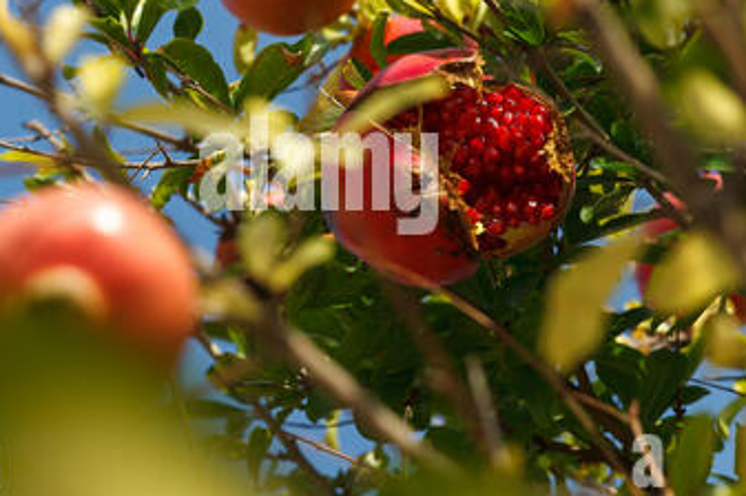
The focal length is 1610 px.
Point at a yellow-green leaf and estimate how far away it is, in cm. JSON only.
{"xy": [583, 302], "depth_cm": 49.0}
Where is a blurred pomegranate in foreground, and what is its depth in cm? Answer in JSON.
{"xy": [80, 266], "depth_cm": 50.2}
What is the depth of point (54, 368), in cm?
48.4
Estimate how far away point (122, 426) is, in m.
0.473
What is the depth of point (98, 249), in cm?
50.5
